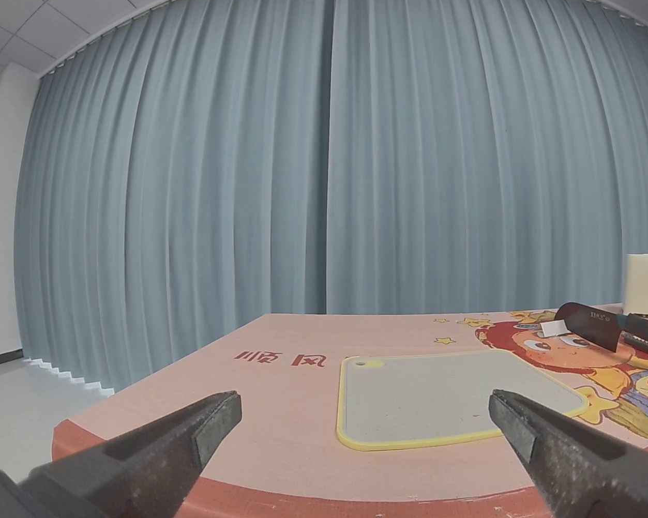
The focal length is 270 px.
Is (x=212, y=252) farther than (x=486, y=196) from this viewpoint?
Yes

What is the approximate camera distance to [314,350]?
43.3 cm

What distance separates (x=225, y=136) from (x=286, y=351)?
127.9 cm

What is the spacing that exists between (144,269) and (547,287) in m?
2.13

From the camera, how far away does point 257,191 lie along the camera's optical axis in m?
1.28

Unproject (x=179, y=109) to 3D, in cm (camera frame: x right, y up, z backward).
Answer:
(-84.4, 85.0, -135.7)

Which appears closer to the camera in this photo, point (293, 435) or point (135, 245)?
point (293, 435)

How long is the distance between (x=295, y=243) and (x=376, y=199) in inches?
16.36

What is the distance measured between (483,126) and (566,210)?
597mm

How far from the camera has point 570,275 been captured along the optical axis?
40.24 inches

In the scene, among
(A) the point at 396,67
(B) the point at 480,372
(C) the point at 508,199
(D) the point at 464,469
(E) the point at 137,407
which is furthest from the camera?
(A) the point at 396,67

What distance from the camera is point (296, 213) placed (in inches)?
48.69

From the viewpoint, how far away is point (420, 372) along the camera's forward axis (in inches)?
12.46

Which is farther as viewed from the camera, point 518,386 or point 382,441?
point 518,386

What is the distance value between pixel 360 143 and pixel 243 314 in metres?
0.99

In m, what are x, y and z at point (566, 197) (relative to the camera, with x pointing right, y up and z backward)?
(1.205, 0.323, -1.024)

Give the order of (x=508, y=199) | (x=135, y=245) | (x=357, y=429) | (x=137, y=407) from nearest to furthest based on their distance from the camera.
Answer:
(x=357, y=429) < (x=137, y=407) < (x=508, y=199) < (x=135, y=245)

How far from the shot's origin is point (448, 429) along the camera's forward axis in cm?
19.4

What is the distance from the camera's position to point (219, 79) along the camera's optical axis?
132.9 centimetres

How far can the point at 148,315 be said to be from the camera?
55.16 inches

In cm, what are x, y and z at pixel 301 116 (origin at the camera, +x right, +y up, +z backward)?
(-12.1, 69.0, -123.2)

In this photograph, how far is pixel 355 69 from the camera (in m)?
1.22

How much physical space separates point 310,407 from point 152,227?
1.52 m
